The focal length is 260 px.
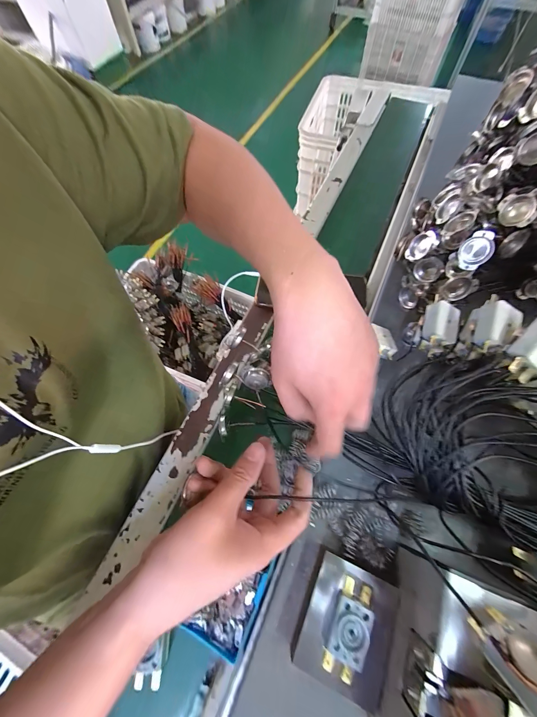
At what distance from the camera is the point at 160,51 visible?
66.02 inches

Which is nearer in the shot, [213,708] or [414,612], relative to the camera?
[414,612]

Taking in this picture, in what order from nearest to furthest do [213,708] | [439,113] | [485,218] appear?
[213,708] < [485,218] < [439,113]

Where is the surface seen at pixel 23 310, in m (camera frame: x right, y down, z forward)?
(-0.164, -0.032, 0.177)

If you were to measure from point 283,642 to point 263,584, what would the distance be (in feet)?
0.138

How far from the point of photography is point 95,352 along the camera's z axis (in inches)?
9.48

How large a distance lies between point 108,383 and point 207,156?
9.02 inches

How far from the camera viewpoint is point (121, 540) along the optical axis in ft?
0.929

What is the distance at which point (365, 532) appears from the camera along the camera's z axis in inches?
9.94

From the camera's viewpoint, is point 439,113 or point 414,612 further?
point 439,113

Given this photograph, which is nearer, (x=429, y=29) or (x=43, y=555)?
(x=43, y=555)

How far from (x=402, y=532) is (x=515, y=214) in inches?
13.86

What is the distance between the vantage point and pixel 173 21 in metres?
1.663

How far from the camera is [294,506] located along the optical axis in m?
0.214

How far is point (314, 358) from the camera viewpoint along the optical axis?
17.8 centimetres

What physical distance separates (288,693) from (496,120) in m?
0.625

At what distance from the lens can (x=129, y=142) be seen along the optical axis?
0.198m

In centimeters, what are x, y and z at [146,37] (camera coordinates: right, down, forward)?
(-75.1, -197.0, 162.2)

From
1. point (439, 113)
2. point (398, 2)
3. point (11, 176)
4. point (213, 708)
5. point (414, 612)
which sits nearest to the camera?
point (11, 176)

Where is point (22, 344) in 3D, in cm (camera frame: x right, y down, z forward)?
(-17.0, -0.9, 18.3)

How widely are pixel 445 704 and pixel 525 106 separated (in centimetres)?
52.8

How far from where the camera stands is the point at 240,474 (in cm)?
19.7

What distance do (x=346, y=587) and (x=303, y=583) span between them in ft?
0.134
